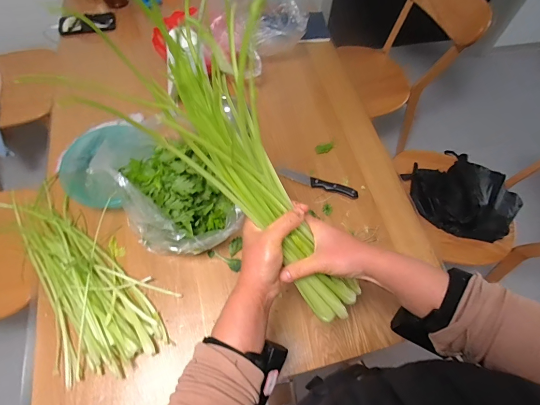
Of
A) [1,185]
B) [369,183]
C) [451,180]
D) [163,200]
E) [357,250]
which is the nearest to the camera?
[357,250]

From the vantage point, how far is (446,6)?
1.13 m

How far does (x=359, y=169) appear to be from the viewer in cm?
78.4

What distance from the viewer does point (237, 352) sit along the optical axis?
336 mm

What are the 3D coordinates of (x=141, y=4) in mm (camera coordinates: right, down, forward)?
(-400, -618, 1012)

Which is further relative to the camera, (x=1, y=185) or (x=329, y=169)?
(x=1, y=185)

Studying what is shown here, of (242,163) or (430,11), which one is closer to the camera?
(242,163)

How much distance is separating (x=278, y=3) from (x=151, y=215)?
2.321ft

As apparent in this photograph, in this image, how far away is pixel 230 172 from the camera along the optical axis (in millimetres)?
372

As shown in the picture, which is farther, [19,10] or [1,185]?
[1,185]

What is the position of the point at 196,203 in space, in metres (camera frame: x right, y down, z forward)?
(-0.143, 0.001, 0.628)

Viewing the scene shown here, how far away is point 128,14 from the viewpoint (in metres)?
1.01

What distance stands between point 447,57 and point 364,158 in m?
0.70

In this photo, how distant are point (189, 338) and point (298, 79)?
715 millimetres

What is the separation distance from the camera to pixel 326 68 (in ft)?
3.10

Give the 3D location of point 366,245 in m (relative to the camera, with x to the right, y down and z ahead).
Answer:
(0.117, 0.053, 0.394)

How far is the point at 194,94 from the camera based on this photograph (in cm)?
34.1

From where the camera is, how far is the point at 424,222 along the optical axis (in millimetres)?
1062

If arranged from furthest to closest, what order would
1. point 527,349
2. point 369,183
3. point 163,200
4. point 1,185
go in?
point 1,185 > point 369,183 > point 163,200 > point 527,349

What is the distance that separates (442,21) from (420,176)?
58.1cm

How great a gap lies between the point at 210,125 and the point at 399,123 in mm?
1651

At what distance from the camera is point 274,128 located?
82.0 cm

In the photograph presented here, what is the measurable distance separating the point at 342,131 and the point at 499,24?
203.6 centimetres
